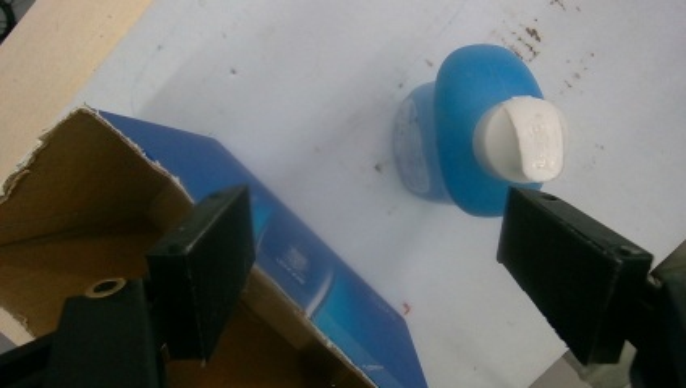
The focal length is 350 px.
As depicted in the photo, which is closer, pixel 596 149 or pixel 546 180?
pixel 546 180

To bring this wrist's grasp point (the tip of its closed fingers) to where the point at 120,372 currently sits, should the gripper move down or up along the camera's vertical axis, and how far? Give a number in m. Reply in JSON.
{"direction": "down", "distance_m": 0.017}

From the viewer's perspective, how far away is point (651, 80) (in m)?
0.311

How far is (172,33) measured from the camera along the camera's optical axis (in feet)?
1.016

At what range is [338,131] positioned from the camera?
1.041 feet

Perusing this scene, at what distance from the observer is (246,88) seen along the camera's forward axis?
0.314 m

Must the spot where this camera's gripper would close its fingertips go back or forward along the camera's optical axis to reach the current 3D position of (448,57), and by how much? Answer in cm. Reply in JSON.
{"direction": "forward", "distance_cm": 5.6}

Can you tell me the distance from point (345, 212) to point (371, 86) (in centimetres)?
11.6

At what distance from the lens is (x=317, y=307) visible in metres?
0.185

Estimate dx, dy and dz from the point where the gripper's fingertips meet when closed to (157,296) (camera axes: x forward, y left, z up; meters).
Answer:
(-0.045, 0.046, -0.013)

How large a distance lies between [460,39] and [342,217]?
0.625 feet

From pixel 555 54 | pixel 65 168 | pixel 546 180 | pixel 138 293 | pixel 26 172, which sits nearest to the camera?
pixel 138 293

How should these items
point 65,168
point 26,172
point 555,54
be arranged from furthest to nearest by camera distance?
1. point 555,54
2. point 65,168
3. point 26,172

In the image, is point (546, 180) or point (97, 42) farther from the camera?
point (97, 42)

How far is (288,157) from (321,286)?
142 mm

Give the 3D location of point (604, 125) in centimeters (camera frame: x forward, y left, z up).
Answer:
(31.6, -23.7, 6.3)

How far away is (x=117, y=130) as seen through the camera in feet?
0.522

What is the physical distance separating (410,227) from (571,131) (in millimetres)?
170

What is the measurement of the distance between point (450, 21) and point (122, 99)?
11.88 inches

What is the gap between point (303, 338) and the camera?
0.338 m

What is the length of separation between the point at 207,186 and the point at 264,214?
0.204ft

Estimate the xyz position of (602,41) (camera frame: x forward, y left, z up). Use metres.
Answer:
(0.309, -0.230, 0.136)

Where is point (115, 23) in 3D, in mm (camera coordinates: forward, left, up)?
(324, 212, 159)

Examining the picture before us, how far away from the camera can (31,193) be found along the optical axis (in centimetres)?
17.9

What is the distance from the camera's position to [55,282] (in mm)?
196

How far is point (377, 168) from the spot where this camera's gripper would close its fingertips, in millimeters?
210
